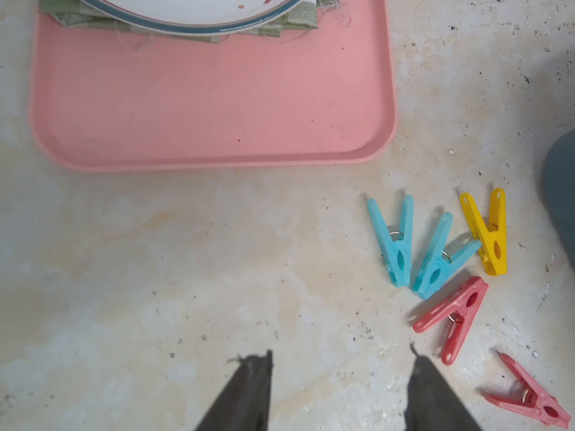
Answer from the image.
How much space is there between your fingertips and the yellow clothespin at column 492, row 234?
about 16.9cm
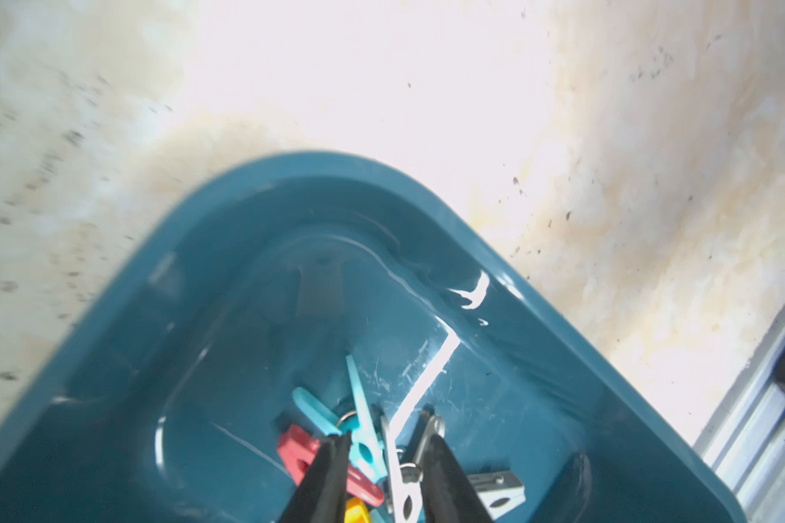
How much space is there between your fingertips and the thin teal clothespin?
about 5.6cm
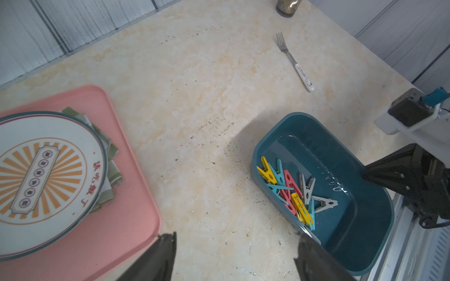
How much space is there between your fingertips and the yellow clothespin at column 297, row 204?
about 23.4cm
